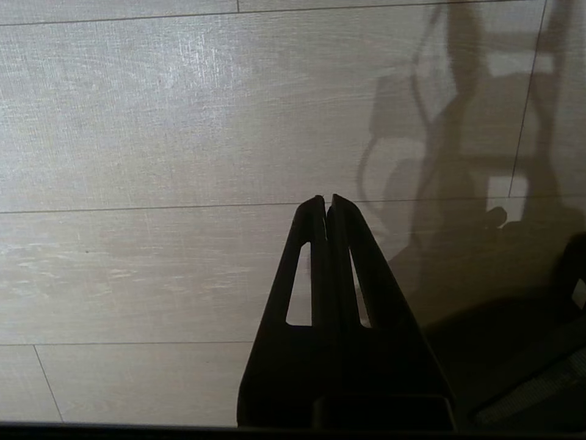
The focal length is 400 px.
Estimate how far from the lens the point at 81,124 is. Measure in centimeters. About 42.8 cm
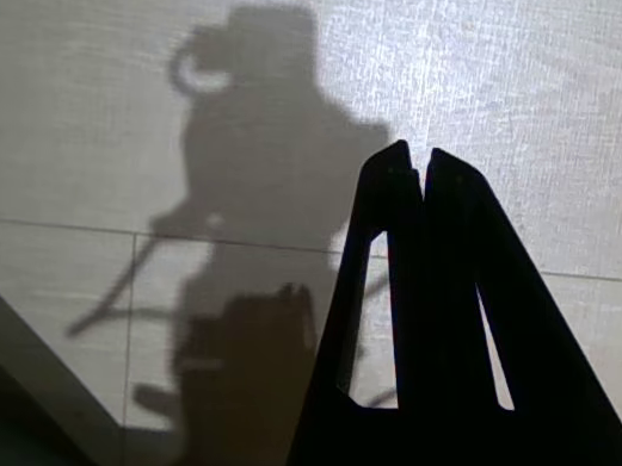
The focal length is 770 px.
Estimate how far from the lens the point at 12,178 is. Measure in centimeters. About 51.8 cm
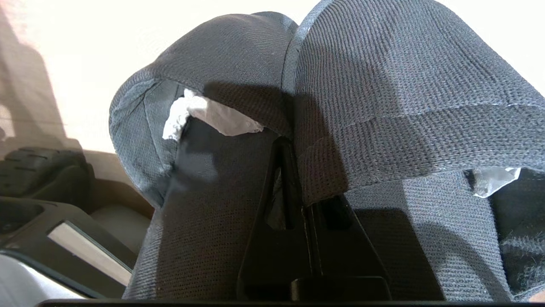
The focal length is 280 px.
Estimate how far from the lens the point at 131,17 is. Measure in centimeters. About 37.7 cm
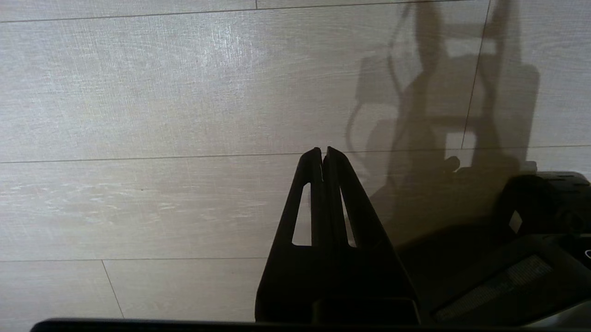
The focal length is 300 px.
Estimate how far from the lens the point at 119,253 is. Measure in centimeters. About 54.7 cm
